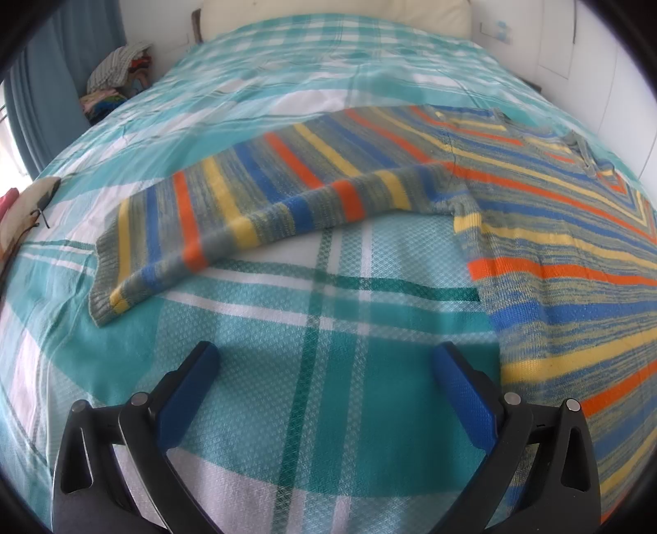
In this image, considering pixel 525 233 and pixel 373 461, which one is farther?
pixel 525 233

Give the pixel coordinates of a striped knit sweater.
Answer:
(575, 263)

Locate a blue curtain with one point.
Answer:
(45, 70)

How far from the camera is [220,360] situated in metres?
0.091

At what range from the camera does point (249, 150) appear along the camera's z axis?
0.572 ft

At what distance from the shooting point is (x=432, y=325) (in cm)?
9.5

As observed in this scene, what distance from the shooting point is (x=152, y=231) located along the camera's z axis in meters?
0.135

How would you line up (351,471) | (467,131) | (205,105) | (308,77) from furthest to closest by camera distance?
(308,77), (205,105), (467,131), (351,471)

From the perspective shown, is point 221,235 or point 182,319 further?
point 221,235

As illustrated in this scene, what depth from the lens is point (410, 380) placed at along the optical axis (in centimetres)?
8.5

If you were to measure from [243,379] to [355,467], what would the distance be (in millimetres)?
52

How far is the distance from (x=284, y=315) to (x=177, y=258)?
6.9 centimetres

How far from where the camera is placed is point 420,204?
0.136 meters

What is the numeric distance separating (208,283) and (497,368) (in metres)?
0.134

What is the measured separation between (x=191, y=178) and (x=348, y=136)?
126 millimetres

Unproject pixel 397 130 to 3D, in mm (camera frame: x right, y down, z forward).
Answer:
(60, -118, 181)

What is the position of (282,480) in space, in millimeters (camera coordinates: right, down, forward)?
(-15, 72, 65)

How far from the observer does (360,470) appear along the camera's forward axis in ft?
0.218

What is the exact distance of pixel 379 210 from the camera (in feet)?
0.441
